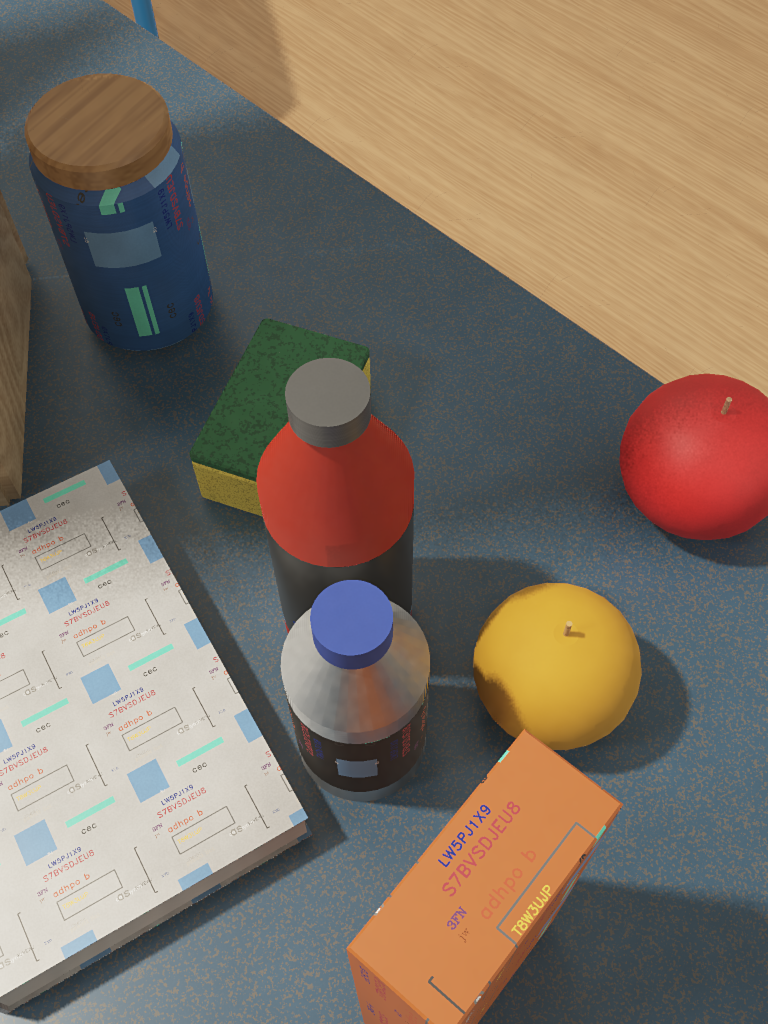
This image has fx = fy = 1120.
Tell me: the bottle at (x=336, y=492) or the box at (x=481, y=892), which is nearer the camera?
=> box
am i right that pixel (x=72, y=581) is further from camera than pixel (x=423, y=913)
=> Yes
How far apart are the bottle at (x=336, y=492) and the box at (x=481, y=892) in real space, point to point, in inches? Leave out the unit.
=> 6.2
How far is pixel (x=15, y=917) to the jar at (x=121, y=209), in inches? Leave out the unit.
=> 12.6
